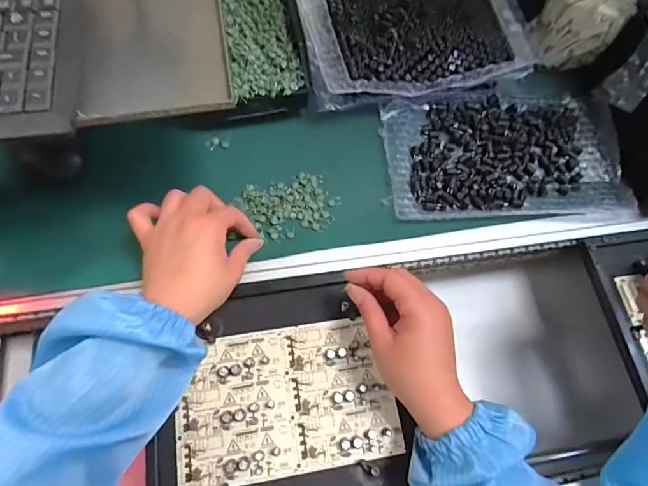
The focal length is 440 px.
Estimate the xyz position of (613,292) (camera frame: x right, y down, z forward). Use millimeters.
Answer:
(325, 55, 480)

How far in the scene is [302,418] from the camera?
41.7 cm

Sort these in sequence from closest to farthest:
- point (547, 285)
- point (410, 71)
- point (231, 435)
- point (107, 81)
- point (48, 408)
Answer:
point (48, 408), point (107, 81), point (231, 435), point (410, 71), point (547, 285)

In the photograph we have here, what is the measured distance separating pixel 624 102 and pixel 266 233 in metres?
0.44

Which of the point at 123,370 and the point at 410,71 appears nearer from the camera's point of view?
the point at 123,370

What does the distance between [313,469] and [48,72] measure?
393 mm

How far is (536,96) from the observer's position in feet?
1.87

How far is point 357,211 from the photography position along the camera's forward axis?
500 mm

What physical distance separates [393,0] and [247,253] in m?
0.36

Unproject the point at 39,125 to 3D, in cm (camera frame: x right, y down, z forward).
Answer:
(-20.2, -8.3, 31.6)

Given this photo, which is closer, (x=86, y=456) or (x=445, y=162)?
(x=86, y=456)

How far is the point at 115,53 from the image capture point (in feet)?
1.20

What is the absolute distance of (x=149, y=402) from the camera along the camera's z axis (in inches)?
14.11

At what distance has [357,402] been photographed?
0.42m

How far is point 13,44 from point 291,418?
0.39 m

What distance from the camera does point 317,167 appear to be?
1.703ft

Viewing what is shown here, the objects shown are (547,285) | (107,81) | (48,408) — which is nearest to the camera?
(48,408)

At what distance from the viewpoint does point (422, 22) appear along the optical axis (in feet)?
1.75

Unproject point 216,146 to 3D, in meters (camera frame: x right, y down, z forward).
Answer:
(-0.125, -0.113, 0.516)

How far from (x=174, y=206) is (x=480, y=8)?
0.44 metres

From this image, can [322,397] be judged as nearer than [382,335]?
No

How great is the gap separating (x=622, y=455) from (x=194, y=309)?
14.98 inches

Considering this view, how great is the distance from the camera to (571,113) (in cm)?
56.6
